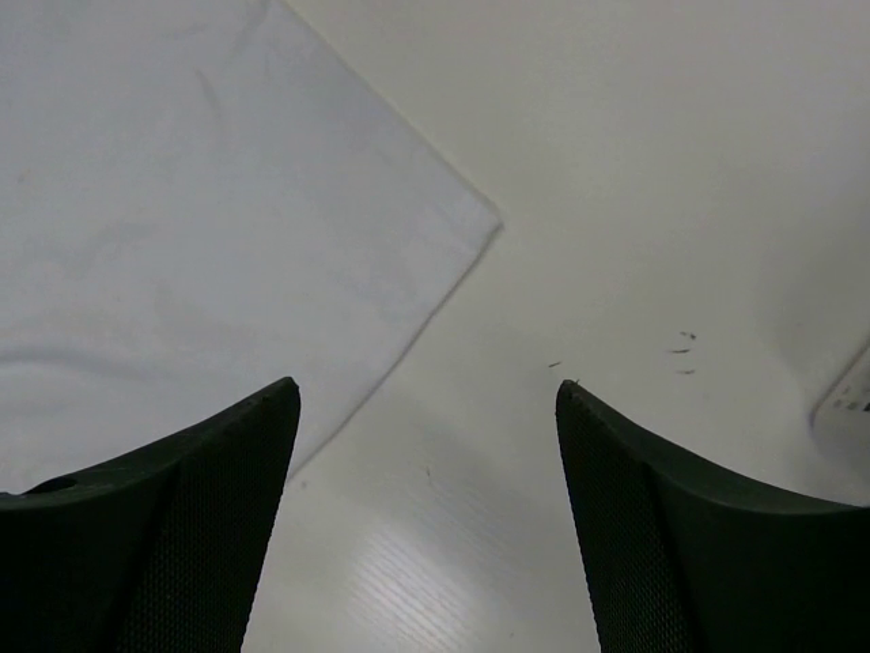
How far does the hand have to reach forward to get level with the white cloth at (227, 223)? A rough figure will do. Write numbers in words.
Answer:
one hundred forty-five millimetres
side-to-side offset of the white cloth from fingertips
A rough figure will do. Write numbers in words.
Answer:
one hundred fourteen millimetres to the left
